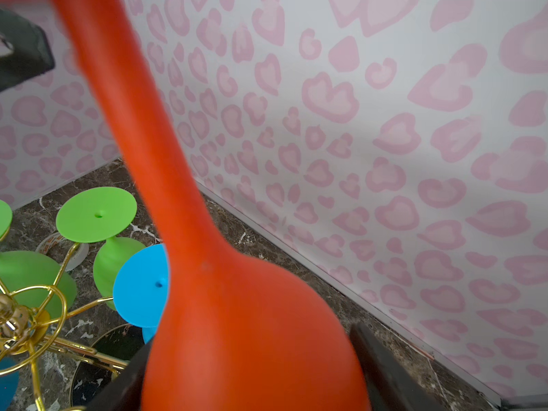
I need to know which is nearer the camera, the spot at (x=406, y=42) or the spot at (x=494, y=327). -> the spot at (x=406, y=42)
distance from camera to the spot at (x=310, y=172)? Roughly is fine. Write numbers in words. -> forty-nine centimetres
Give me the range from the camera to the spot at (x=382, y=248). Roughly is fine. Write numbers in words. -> forty-nine centimetres
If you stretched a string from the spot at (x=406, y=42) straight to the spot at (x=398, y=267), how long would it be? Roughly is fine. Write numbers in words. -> thirty-eight centimetres
